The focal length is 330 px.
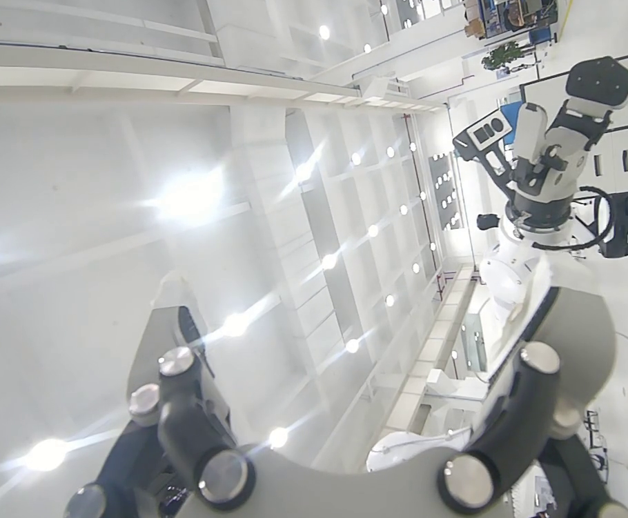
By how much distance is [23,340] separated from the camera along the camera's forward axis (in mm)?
2633

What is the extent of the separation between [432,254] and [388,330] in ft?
7.60

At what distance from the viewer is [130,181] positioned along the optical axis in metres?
3.31

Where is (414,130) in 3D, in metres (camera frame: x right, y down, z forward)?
(2.160, -2.790, 6.967)

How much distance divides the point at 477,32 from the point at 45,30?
5.50 m

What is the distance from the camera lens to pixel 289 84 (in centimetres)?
415.0

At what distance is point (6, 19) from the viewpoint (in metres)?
2.46

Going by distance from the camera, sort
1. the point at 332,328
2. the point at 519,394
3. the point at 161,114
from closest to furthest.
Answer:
the point at 519,394 < the point at 161,114 < the point at 332,328

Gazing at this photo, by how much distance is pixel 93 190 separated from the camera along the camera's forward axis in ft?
10.11

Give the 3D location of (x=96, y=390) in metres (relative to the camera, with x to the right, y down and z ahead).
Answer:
(-1.961, 1.177, 2.970)

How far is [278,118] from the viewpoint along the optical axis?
174.95 inches

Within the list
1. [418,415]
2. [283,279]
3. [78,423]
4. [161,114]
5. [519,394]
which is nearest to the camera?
[519,394]

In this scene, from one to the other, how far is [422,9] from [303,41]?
3.01 meters

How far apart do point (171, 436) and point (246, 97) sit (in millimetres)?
4570

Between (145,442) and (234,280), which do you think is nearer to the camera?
(145,442)

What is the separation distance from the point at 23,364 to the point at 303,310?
292.3 cm

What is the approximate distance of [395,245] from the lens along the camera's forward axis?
255.51 inches

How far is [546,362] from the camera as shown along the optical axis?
0.07 m

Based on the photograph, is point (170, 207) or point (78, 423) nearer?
point (78, 423)

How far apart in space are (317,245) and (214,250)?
1.71 meters

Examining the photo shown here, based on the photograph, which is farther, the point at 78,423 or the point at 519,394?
the point at 78,423

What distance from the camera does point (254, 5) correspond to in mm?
4124

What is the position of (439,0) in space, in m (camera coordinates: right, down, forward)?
(2.278, -4.706, 5.640)
